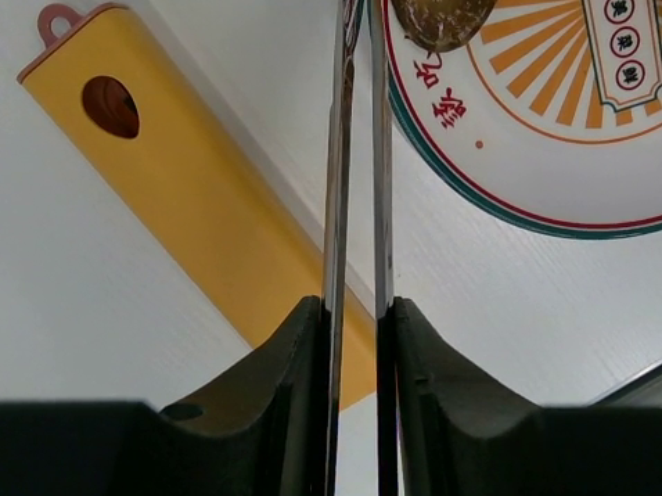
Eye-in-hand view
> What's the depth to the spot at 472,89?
0.228 meters
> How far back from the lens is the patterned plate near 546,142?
0.233 meters
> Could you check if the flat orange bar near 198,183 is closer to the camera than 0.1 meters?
No
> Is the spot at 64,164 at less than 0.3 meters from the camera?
Yes
